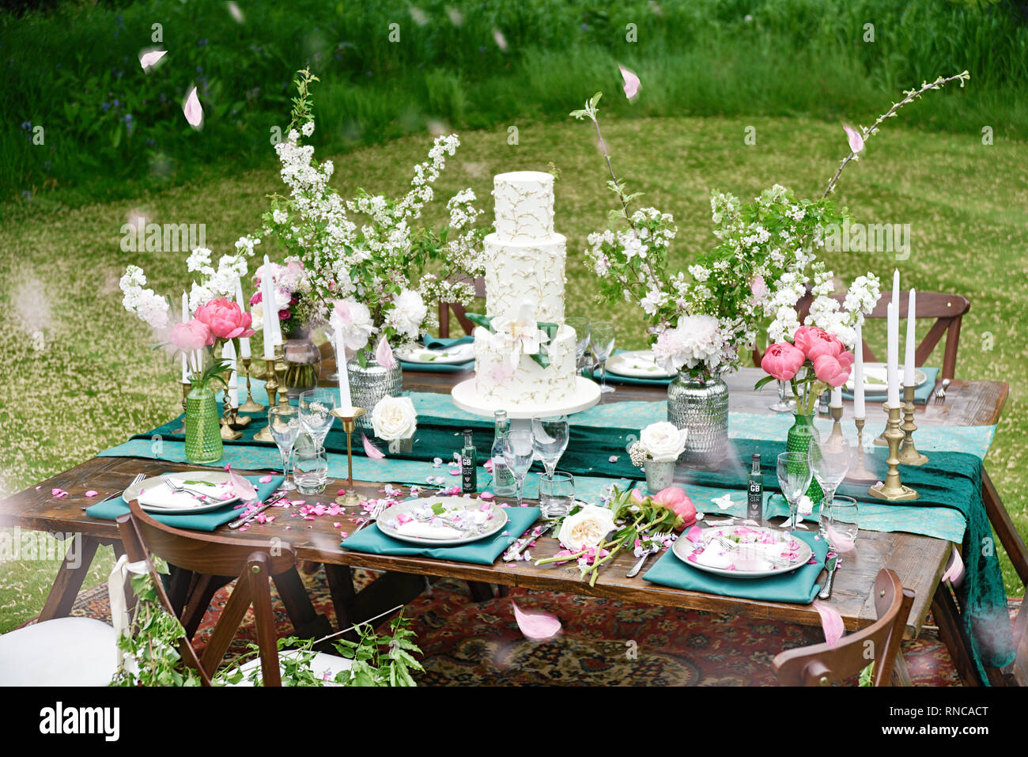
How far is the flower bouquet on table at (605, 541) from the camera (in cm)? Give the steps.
Opposite edges: (535, 564), (681, 488)
Real size ≈ 36.9 cm
Apparent size = √((681 - 535)² + (564 - 488)²) = 165 px
Focal length ≈ 1140 px
Depth = focal length · real size / apparent size = 1140 · 36.9 / 165 = 254.9 cm
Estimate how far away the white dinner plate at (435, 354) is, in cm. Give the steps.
Opposite edges: (396, 356), (474, 352)
Real size ≈ 28.0 cm
Apparent size = √((474 - 396)² + (356 - 352)²) = 78 px
Depth = focal length · real size / apparent size = 1140 · 28.0 / 78 = 409.2 cm
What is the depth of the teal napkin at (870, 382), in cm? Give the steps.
Opposite edges: (844, 386), (934, 388)
Real size ≈ 28.0 cm
Apparent size = √((934 - 844)² + (388 - 386)²) = 90 px
Depth = focal length · real size / apparent size = 1140 · 28.0 / 90 = 354.7 cm
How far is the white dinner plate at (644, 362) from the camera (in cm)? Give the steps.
Opposite edges: (606, 362), (674, 373)
Real size ≈ 23.8 cm
Apparent size = √((674 - 606)² + (373 - 362)²) = 69 px
Depth = focal length · real size / apparent size = 1140 · 23.8 / 69 = 393.2 cm
